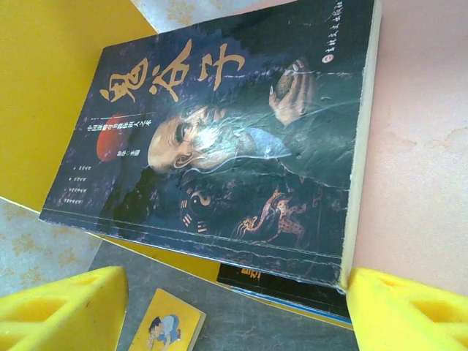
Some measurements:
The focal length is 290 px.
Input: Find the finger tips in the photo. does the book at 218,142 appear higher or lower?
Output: higher
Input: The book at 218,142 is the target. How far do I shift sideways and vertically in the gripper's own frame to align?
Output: left by 0.9 cm, up by 2.5 cm
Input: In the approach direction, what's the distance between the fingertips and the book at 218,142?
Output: 6.2 cm
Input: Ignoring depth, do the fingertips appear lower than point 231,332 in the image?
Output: no
